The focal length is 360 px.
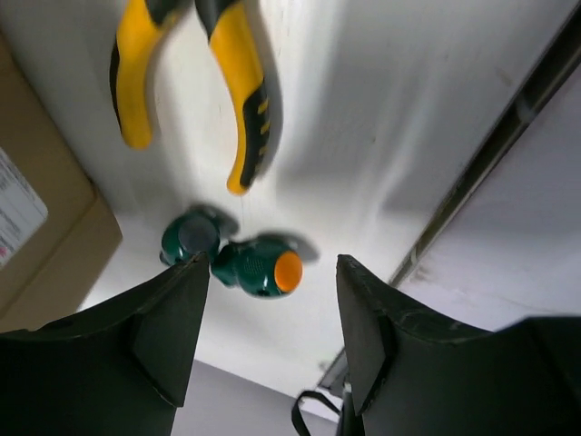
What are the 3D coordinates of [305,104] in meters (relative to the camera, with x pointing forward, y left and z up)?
(0.136, -0.008, 0.045)

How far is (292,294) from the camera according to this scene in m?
0.273

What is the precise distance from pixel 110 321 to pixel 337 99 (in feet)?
0.335

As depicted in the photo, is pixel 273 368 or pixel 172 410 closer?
pixel 172 410

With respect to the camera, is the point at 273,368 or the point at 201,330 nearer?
the point at 201,330

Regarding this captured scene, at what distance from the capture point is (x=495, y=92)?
4.31 inches

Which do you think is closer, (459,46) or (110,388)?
(110,388)

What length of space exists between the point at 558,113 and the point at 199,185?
0.162 metres

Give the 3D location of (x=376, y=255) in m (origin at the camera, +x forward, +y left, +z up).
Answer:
(0.197, -0.051, -0.019)

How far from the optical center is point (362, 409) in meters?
0.097

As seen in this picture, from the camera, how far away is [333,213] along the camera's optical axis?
181 millimetres

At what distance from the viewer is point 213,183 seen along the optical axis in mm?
195

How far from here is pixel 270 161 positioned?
16.7 cm

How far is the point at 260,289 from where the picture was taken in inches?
7.93

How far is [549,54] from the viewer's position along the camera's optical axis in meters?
0.097

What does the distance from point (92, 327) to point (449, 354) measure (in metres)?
0.067

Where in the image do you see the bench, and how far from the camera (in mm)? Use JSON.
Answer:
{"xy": [408, 109], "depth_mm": 124}

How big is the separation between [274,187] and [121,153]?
9.3cm
